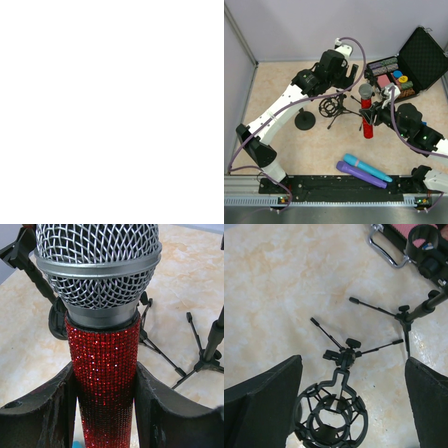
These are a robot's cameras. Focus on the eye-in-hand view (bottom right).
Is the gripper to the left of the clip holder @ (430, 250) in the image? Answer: yes
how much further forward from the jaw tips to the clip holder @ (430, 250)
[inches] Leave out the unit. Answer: 3.6
